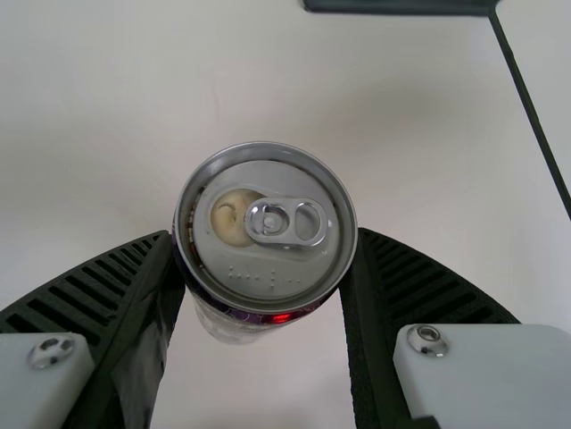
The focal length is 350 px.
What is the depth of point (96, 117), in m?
0.312
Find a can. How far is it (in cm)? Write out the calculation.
Position in the image: (264, 223)
Endpoints: (222, 150), (302, 316)
Apparent size = sqrt((302 - 222)**2 + (316 - 150)**2) = 184 px
Physical size ~ 5.8 cm
Depth = focal length * physical size / apparent size = 350 * 5.8 / 184 = 11.0 cm
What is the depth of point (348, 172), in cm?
36.8
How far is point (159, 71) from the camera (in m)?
0.339
